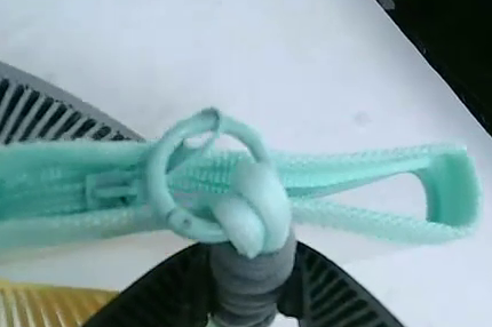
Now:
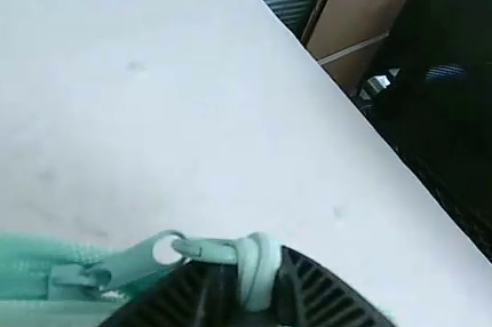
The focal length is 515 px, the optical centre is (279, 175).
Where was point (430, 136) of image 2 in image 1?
[455, 44]
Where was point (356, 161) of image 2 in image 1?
[378, 66]
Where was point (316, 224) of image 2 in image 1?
[336, 130]
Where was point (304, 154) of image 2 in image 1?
[324, 58]
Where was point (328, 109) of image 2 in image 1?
[350, 9]
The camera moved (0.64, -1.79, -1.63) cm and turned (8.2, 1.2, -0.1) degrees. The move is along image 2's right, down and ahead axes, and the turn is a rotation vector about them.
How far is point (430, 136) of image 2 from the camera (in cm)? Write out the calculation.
In image 1: (455, 44)
Lens distortion: small
Corrected for the turn = (455, 44) rotated by (-8.2, -1.2, 0.1) degrees = (439, 121)
Disparity in y = 121 - 136 = -15 px
Pixels from centre = 121 - 175 = -54 px
Depth = (focal length · move down - pixels from centre · move ahead) / disparity = (515 · (-1.79) - (-54) · (-1.63)) / (-15) = (-921.85 - 88.02) / (-15) = -1009.87 / (-15) = 67.3 cm
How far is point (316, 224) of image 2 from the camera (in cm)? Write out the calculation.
In image 1: (336, 130)
Lens distortion: small
Corrected for the turn = (336, 130) rotated by (-8.2, -1.2, 0.1) degrees = (325, 204)
Disparity in y = 204 - 224 = -20 px
Pixels from centre = 204 - 175 = 29 px
Depth = (focal length · move down - pixels from centre · move ahead) / disparity = (515 · (-1.79) - 29 · (-1.63)) / (-20) = (-921.85 - (-47.27)) / (-20) = -874.58 / (-20) = 43.7 cm
